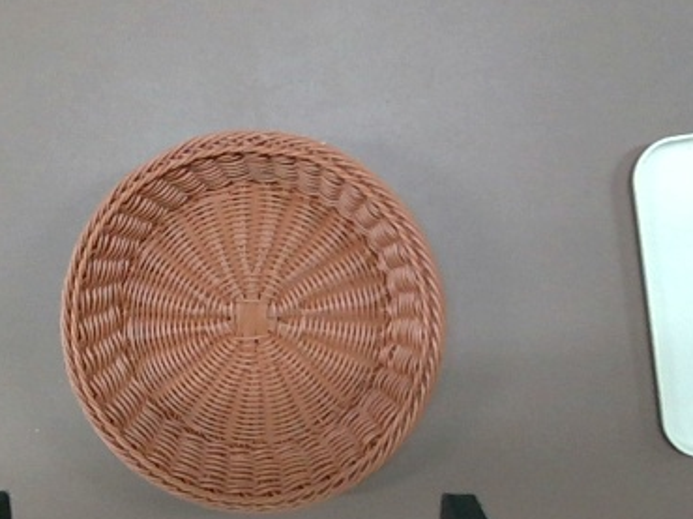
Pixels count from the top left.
<question>Work out how far the spot at <439, 465> is from the camera's viewpoint. Answer in cm.</question>
<answer>The spot at <439, 465> sits about 61.8 centimetres away.</answer>
<question>What is the distance between the spot at <388, 141> and the spot at <645, 30>, measured point to point, in cm?</question>
<answer>About 22.6 centimetres.</answer>
<question>What's the camera's distance to the spot at <216, 491>, in cm?</question>
<answer>I'd estimate 55.9 centimetres.</answer>
<question>How much distance separates the camera from the spot at <645, 30>, in cm?</question>
<answer>The camera is 61.2 centimetres from the spot at <645, 30>.</answer>
<question>How far is it from the spot at <339, 396> over to the spot at <216, 491>, in cm?</question>
<answer>That's roughly 12.4 centimetres.</answer>
<question>Range to the spot at <469, 300>, in cm?</question>
<answer>Estimated at 61.4 centimetres.</answer>
